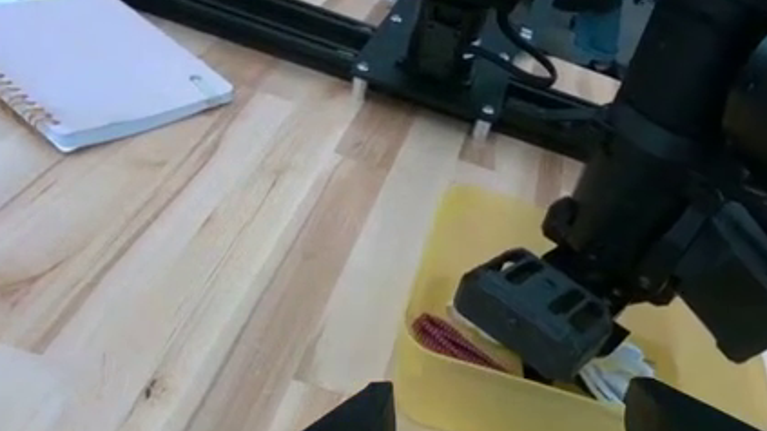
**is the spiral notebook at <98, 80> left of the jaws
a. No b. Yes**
b.

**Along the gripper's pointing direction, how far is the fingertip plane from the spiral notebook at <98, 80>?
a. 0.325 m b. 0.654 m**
a.

